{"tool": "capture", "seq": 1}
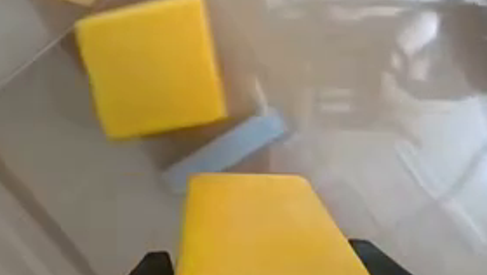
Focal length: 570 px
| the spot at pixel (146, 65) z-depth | 13.3 centimeters |
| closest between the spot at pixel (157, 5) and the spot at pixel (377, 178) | the spot at pixel (157, 5) |
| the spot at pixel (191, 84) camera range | 13.5 centimeters |
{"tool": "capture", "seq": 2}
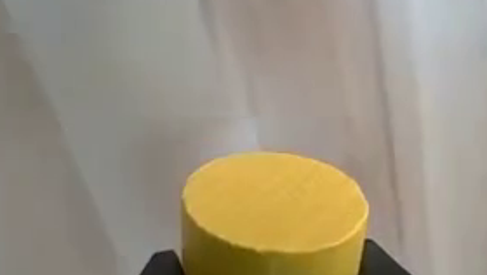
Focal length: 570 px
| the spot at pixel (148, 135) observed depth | 13.7 centimeters |
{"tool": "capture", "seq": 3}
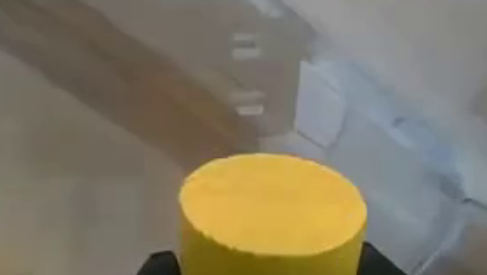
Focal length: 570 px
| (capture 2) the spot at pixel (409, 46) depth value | 14.7 centimeters |
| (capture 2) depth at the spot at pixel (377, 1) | 13.9 centimeters |
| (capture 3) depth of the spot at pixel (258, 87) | 14.2 centimeters |
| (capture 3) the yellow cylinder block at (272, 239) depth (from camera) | 8.0 centimeters |
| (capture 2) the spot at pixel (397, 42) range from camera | 14.5 centimeters |
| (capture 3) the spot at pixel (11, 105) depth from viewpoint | 12.6 centimeters |
